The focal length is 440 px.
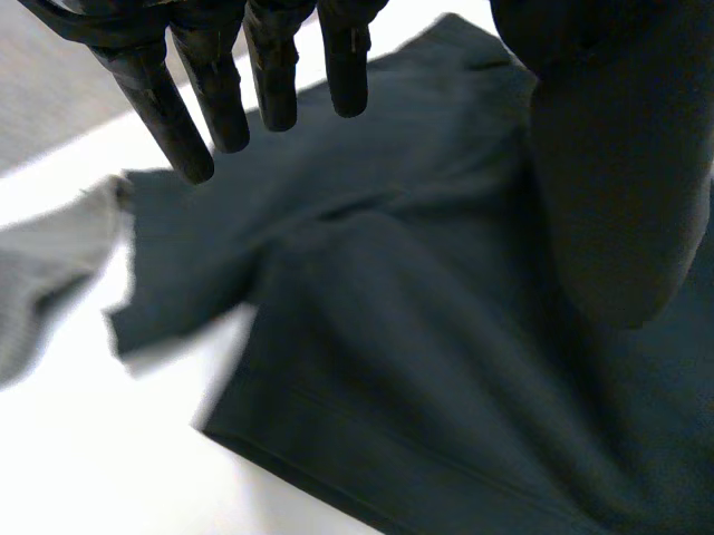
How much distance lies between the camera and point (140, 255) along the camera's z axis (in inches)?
13.72

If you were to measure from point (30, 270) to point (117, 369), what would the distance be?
11.8 cm

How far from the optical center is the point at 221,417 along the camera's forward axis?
24.9cm

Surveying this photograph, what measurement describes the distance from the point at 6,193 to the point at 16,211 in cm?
7.3

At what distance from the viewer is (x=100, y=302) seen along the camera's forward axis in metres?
0.331

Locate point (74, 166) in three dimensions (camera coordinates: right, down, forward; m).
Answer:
(-0.366, -0.135, 0.559)

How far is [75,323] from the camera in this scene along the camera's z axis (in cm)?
31.7

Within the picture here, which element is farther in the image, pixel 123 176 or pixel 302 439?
pixel 123 176

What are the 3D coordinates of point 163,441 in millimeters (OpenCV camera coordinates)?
(-111, 98, 248)

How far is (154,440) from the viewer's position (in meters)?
0.249

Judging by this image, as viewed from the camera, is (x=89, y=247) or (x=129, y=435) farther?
(x=89, y=247)

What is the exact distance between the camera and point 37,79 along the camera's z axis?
0.575 meters

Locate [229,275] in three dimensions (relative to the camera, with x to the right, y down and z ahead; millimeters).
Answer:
(-90, 3, 308)

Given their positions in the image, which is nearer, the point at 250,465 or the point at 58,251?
the point at 250,465

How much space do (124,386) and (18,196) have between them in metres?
0.409

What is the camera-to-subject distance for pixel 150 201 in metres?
0.391

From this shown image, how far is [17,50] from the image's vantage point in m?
0.551

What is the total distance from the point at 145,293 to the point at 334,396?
164 millimetres

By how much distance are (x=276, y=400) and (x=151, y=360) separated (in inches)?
3.82

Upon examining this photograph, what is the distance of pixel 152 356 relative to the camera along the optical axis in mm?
287

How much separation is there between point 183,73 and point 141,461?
62.1 cm
